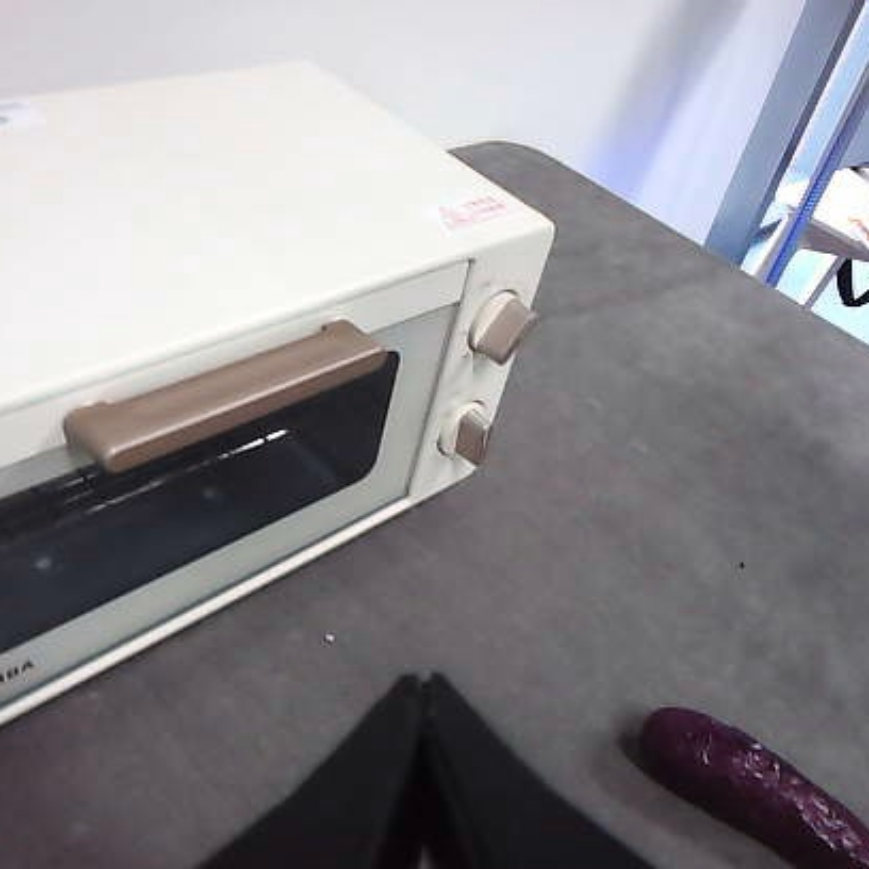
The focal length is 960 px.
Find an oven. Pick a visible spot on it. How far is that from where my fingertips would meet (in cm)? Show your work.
Where the fingertips would meet: pixel (428, 744), depth ≈ 12.3 cm
Oven: pixel (130, 363), depth ≈ 35.5 cm
Ahead = object depth − fingertip depth = 35.5 − 12.3 = 23.2 cm
Right of the fingertips ≈ -10.7 cm
Down from the fingertips ≈ -8.4 cm
Total distance = √(ahead² + right² + down²) = √(23.2² + (-10.7)² + (-8.4)²) = 26.9 cm
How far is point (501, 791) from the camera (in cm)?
9.6
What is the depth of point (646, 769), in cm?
51.9
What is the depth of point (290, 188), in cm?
46.9
